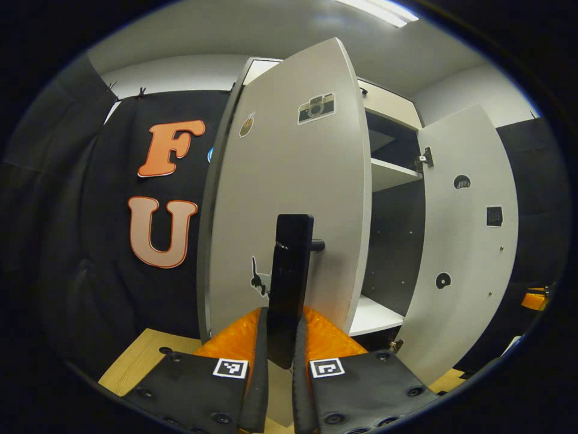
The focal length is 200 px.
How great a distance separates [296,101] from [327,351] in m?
0.226

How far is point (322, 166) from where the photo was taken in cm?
14.2

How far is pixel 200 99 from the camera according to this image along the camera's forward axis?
562 millimetres

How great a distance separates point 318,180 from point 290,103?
107 mm

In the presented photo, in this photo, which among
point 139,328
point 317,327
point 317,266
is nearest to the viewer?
point 317,327

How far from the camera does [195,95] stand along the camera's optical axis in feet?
1.831

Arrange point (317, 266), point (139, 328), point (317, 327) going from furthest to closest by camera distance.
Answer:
point (139, 328), point (317, 266), point (317, 327)

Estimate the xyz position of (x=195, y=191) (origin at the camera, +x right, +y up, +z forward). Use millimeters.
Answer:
(-297, 92, 561)

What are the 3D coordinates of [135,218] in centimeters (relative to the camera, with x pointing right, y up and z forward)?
(-51.5, -0.4, 49.7)

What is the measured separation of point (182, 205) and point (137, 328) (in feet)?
2.097

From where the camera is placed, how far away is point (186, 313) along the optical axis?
1.796 feet

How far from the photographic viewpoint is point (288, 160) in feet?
0.534

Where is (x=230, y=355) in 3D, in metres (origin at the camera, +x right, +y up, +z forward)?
(-0.026, -0.073, 0.064)

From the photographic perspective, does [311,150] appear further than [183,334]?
No

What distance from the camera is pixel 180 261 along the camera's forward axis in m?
0.542

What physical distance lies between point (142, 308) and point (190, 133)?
765 millimetres

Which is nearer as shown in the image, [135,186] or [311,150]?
[311,150]

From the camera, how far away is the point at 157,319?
0.510m

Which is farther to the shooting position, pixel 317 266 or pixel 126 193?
pixel 126 193

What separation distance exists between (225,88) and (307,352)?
915mm

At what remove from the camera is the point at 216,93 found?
0.574m

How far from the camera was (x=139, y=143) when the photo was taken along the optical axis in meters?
0.502

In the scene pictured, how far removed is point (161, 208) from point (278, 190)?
1.764ft
